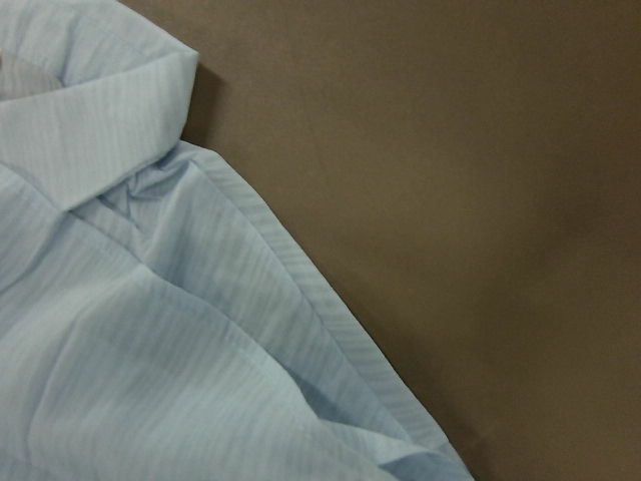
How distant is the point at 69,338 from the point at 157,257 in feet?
0.179

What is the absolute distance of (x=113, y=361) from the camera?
0.197 m

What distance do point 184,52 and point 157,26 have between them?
0.019m

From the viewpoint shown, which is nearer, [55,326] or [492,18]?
[492,18]

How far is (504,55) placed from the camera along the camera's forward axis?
17.0 centimetres

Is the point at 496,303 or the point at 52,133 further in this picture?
the point at 52,133

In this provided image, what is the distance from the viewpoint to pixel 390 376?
0.174 metres

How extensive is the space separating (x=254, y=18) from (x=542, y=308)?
158 mm

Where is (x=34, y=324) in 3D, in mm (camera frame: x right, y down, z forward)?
(-127, 38, 205)

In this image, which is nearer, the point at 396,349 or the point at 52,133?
the point at 396,349

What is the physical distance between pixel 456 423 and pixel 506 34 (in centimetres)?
14.4

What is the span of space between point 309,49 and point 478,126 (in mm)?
72

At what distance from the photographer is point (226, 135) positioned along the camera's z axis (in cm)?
19.1

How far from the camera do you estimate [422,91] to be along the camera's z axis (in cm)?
17.6

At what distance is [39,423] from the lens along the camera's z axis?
0.203m

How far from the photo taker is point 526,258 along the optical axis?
0.547ft

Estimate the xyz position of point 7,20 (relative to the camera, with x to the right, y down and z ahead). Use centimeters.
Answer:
(-14.6, -10.1, 21.3)

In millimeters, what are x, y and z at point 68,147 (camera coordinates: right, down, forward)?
(-112, -40, 204)

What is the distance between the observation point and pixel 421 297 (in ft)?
0.569

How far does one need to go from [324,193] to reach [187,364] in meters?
0.089

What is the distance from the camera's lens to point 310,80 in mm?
184
